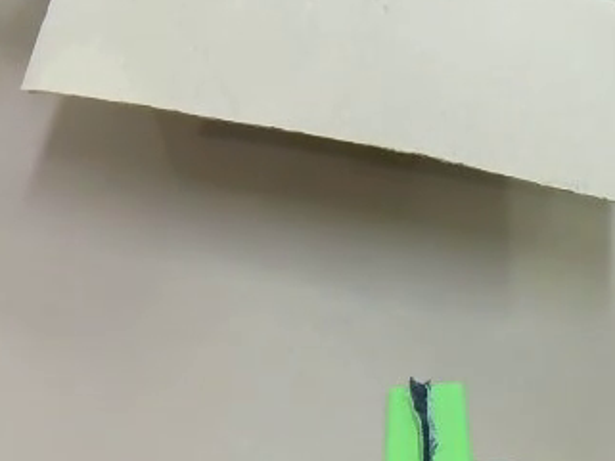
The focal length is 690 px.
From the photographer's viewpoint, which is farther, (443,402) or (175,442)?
(175,442)

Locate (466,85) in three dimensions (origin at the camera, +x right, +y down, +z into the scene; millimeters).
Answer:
(77, -72, 328)

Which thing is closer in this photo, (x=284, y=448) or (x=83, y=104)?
(x=284, y=448)

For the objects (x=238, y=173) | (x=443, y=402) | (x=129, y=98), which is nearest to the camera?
(x=443, y=402)

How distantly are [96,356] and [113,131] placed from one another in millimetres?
136

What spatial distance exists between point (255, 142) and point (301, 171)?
1.30 inches

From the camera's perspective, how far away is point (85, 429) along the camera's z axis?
0.339m

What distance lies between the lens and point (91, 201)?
0.388 m

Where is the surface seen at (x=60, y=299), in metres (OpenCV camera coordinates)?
(-0.136, 0.037, 0.365)

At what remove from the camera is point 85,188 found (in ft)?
1.282

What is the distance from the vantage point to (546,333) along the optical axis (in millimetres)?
376

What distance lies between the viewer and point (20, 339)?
35.5 centimetres

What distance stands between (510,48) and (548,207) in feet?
0.382

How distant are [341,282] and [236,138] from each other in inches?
4.22

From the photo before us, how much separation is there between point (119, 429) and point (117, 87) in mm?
172

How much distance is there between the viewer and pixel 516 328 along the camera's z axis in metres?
0.376

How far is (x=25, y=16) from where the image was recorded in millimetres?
436

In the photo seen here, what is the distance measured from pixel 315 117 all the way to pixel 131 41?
101mm

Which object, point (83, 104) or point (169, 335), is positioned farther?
point (83, 104)

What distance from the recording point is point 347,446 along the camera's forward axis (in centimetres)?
34.5

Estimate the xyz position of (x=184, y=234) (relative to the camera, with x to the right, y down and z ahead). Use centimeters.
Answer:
(-6.9, 0.2, 38.4)

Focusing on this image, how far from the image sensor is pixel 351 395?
356 mm

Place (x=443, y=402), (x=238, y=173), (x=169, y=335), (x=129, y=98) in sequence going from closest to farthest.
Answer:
(x=443, y=402)
(x=129, y=98)
(x=169, y=335)
(x=238, y=173)
